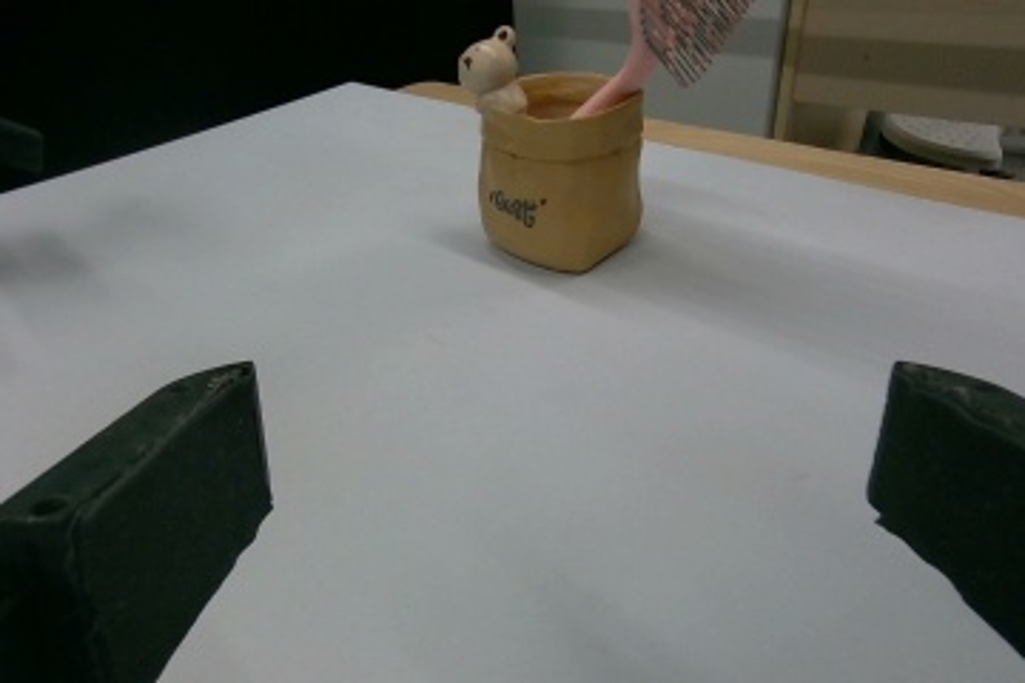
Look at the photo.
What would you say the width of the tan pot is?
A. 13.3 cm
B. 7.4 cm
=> B
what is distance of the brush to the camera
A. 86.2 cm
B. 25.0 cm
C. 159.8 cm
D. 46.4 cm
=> B
